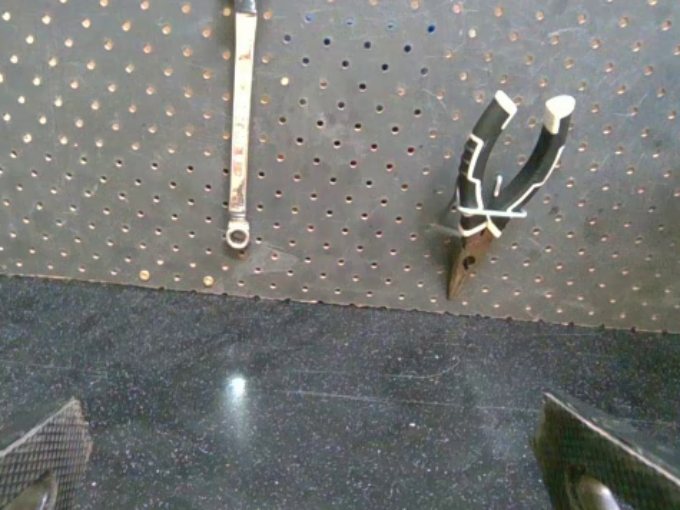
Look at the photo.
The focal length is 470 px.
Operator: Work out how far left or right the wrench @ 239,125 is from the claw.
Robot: left by 5.7 cm
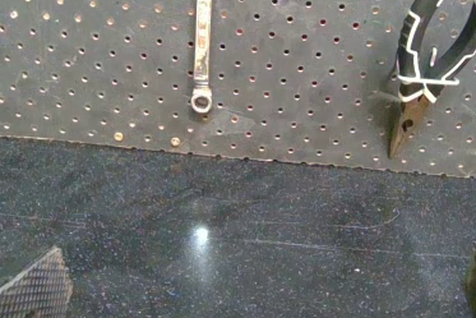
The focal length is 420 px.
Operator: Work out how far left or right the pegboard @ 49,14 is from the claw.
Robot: left by 18.5 cm
